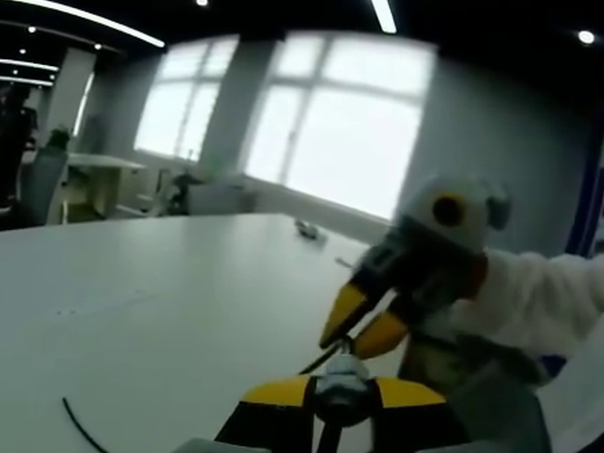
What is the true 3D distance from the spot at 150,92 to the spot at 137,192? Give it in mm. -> Between the spot at 150,92 and the spot at 137,192, the distance is 1718 millimetres.
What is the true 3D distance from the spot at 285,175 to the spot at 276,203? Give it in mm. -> Between the spot at 285,175 and the spot at 276,203, the distance is 293 millimetres.
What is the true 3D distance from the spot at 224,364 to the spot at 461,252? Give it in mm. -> Between the spot at 224,364 and the spot at 461,252, the distance is 443 millimetres.
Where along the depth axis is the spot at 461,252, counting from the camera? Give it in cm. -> In camera coordinates, the spot at 461,252 has a depth of 20.9 centimetres.
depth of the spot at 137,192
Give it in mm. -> The spot at 137,192 sits 3008 millimetres from the camera.
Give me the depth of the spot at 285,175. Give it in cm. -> Measured from the camera, the spot at 285,175 is 275.2 centimetres away.
